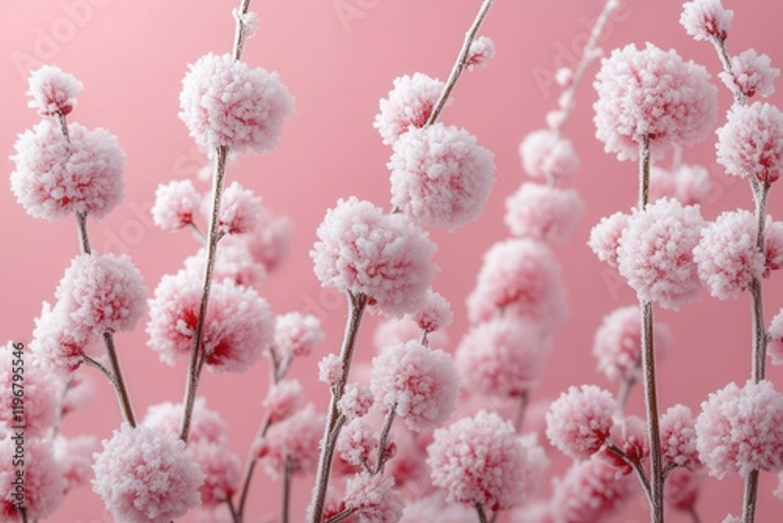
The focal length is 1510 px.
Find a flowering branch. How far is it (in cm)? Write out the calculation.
Location: (205, 293)
Opposite edges: (184, 440), (224, 146)
Span in pixels = √((224 - 184)² + (440 - 146)²) = 297 px
Real span ≈ 7.2 cm
Depth = focal length · real span / span in pixels = 1510 · 7.2 / 297 = 36.6 cm
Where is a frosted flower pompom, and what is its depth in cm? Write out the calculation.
Location: (375, 256)
Opposite edges: (321, 224), (428, 287)
Span in pixels = √((428 - 321)² + (287 - 224)²) = 124 px
Real span ≈ 2.9 cm
Depth = focal length · real span / span in pixels = 1510 · 2.9 / 124 = 35.3 cm
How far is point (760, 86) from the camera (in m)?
0.365
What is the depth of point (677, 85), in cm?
36.9
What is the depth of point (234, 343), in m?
0.385
